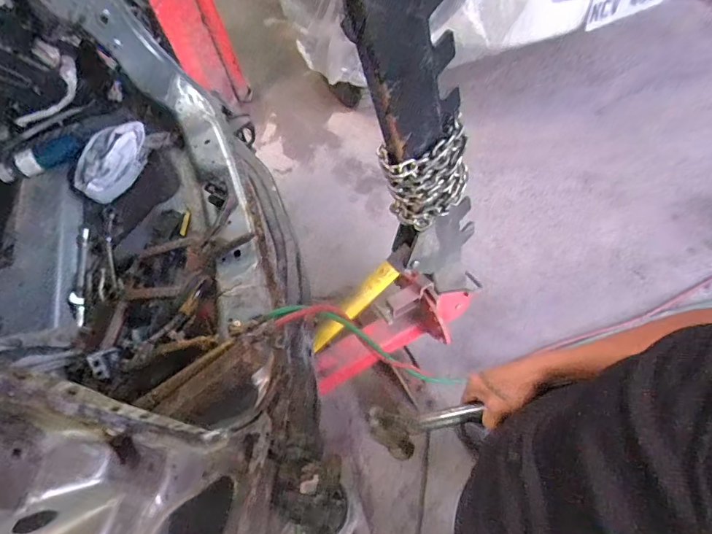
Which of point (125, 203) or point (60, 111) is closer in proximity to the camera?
point (125, 203)

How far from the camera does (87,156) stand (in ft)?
3.78

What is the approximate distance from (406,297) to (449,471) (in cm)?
55.1

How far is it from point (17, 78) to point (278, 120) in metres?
1.27

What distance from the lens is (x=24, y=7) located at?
43.12 inches

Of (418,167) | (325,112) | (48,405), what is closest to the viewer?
(48,405)

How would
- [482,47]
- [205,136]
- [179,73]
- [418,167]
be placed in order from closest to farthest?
1. [418,167]
2. [205,136]
3. [179,73]
4. [482,47]

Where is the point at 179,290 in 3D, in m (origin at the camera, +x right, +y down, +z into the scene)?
(-0.352, 0.047, 0.870)

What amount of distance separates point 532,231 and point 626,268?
0.37 meters

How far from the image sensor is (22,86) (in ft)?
3.93

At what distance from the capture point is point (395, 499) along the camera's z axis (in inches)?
51.70

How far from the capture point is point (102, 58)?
1.22 meters

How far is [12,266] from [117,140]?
1.282 feet

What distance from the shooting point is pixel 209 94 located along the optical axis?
1247 mm

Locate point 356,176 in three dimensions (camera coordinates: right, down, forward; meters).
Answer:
(0.002, -0.422, 2.032)

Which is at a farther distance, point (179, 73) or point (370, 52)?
point (179, 73)

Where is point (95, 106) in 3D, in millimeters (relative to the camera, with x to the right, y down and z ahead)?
(-763, -472, 1282)

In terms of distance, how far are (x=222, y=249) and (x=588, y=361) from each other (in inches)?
26.83

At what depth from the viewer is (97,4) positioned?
112.9 cm

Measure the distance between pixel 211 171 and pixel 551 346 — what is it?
1242mm

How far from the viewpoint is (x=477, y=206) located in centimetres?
189.1

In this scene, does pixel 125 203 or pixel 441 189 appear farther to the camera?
pixel 125 203

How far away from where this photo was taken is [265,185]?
1.16 m
